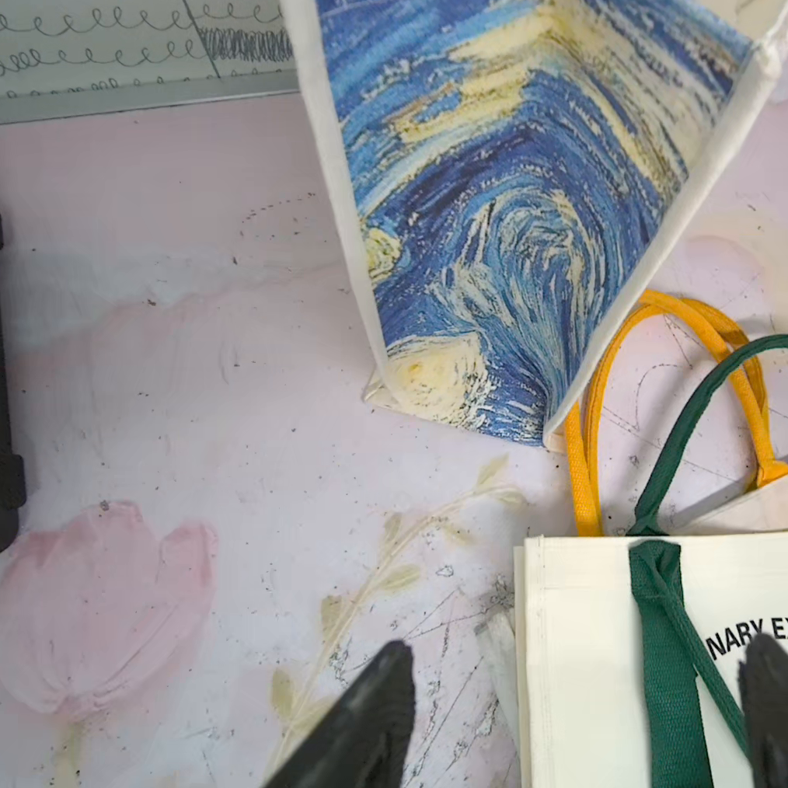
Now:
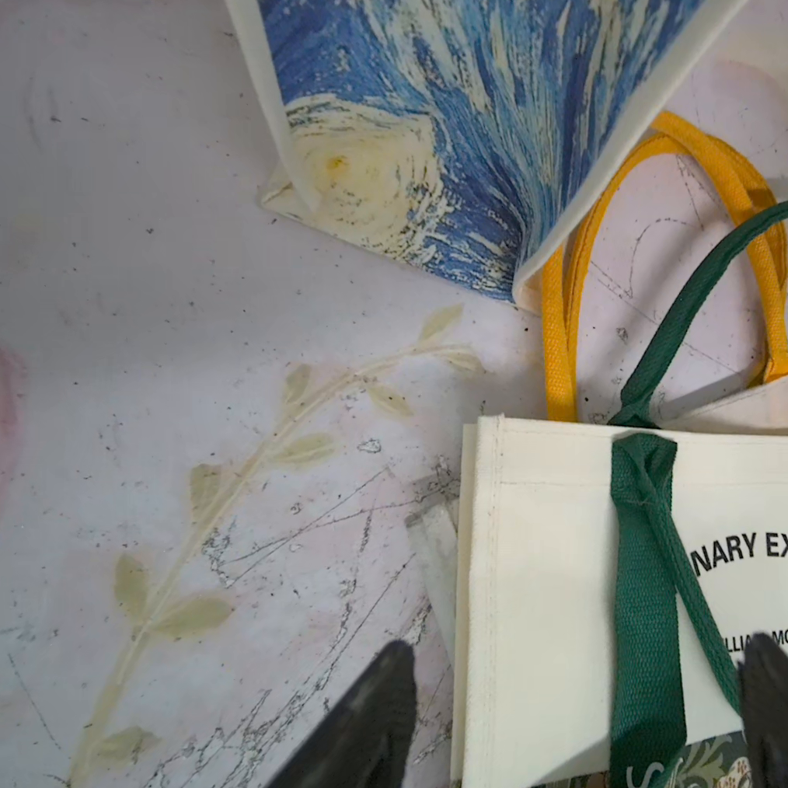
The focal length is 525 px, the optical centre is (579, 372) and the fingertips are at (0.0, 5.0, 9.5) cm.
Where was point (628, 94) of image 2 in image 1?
[600, 316]
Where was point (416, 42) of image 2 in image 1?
[465, 299]
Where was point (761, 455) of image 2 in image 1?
[755, 549]
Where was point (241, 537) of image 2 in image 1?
[356, 650]
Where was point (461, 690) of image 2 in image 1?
[526, 770]
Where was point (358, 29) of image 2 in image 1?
[430, 302]
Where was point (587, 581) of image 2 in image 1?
[619, 666]
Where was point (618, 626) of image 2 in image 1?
[649, 704]
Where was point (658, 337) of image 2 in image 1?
[661, 460]
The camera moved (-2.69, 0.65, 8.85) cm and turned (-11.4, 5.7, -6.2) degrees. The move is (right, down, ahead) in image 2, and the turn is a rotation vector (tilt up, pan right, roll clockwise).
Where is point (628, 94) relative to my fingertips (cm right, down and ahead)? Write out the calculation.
Same point in image 1: (600, 316)
Lens distortion: small, but non-square pixels can throw off triangulation
Depth by eye ≈ 15.0 cm
Right of the camera ≈ 1.4 cm
Down from the camera ≈ -7.4 cm
Offset = (right, down, depth) − fingertips = (1.4, -7.4, 15.0) − (0.0, 5.0, 9.5) = (1.4, -12.4, 5.5) cm
Between the fingers? no
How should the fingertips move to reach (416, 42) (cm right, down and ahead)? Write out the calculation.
Same point in image 1: (465, 299)
Lens distortion: small, but non-square pixels can throw off triangulation
Depth by eye ≈ 18.6 cm
Right of the camera ≈ -5.8 cm
Down from the camera ≈ -11.0 cm
Offset = (right, down, depth) − fingertips = (-5.8, -11.0, 18.6) − (0.0, 5.0, 9.5) = (-5.8, -16.0, 9.1) cm
Between the fingers? no
